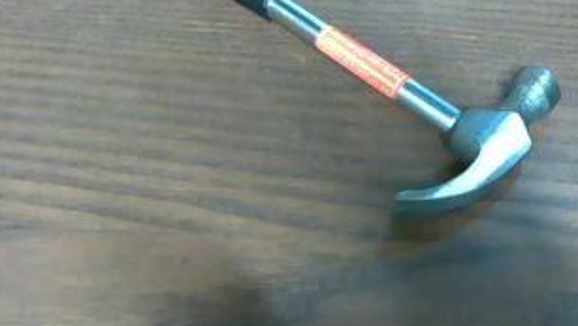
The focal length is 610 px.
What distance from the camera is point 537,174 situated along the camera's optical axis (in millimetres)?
184

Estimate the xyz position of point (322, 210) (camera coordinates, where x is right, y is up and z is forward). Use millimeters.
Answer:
(11, -14, 189)

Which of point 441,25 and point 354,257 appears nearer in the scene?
point 354,257

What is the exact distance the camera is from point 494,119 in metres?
0.177

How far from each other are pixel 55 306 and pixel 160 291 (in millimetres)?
31

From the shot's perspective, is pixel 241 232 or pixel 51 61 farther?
pixel 51 61

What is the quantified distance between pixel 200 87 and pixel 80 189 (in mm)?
51

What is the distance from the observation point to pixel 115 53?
9.01 inches

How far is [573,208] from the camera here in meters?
0.177

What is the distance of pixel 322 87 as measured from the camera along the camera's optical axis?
0.210 meters

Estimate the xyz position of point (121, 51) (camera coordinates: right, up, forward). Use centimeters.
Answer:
(-5.8, 3.9, 22.9)

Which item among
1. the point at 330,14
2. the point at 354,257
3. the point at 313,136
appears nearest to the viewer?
the point at 354,257

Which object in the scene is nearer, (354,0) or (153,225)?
(153,225)

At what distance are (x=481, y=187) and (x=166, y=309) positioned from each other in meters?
0.098

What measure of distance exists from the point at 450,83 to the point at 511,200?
4.7cm

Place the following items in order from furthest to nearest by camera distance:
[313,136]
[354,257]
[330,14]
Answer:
1. [330,14]
2. [313,136]
3. [354,257]

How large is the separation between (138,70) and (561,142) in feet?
0.481

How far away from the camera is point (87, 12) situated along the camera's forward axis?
0.240 meters

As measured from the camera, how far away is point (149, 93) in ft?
0.719

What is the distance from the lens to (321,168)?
7.72 inches

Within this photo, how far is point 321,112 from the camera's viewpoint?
0.206 meters

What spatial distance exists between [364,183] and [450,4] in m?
0.079

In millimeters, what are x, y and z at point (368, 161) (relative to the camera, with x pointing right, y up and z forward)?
(26, 1, 195)
